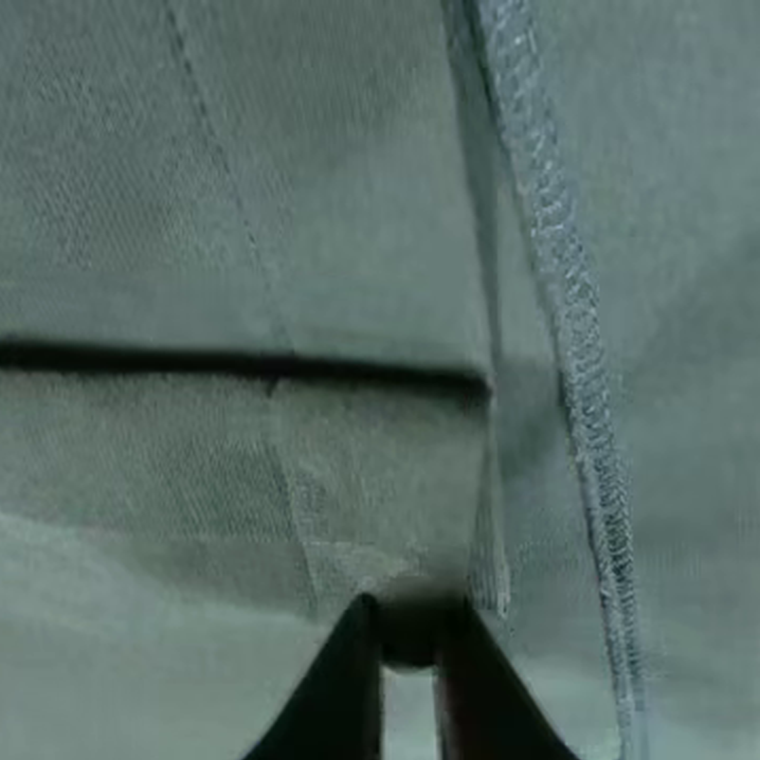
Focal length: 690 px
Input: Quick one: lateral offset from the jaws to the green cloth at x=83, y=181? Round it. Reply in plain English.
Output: Roughly 0.03 metres left.
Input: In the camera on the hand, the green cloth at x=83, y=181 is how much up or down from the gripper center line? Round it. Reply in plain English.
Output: Roughly 0.06 metres up.
